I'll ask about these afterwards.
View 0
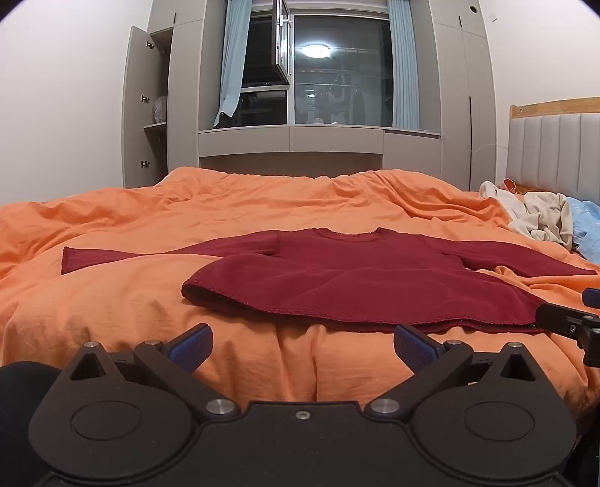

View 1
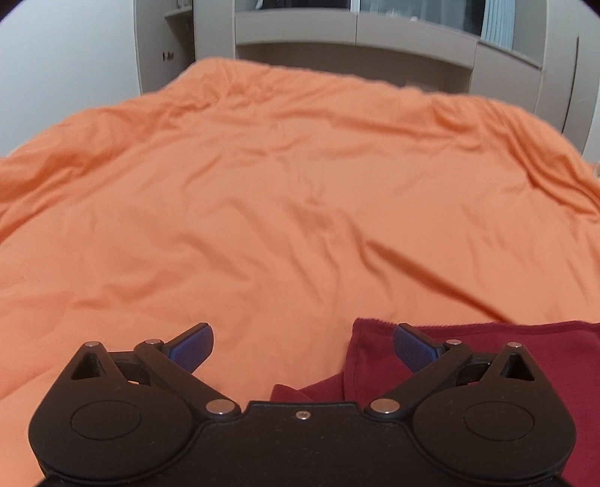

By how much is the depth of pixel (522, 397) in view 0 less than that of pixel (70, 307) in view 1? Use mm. 156 mm
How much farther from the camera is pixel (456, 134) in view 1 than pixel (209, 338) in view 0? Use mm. 440 mm
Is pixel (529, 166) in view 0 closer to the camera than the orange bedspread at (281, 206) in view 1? no
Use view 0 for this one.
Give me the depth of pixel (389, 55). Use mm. approx. 2255 mm
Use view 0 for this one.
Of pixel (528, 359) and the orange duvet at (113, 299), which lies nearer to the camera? pixel (528, 359)
